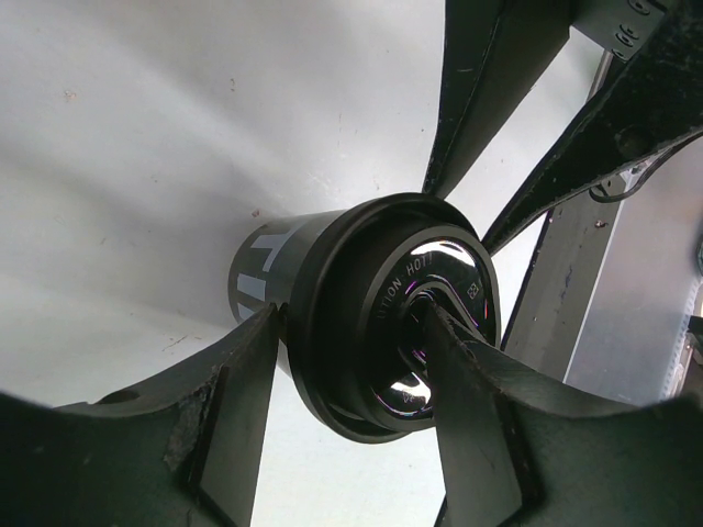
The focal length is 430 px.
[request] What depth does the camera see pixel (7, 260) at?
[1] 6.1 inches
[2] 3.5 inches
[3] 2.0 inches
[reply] [1] 6.1 inches
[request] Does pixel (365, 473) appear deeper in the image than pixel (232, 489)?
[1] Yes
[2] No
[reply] [1] Yes
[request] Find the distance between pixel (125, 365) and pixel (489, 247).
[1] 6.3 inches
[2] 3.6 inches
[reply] [1] 6.3 inches
